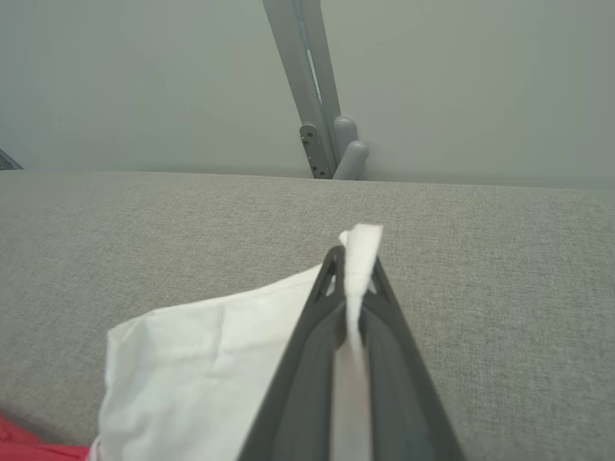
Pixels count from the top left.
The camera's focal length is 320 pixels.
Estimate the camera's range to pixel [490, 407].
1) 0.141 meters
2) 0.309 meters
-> 1
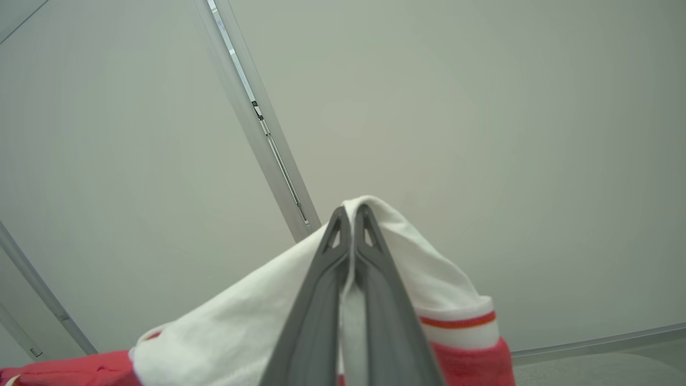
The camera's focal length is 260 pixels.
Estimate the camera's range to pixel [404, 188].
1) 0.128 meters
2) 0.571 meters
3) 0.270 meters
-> 2
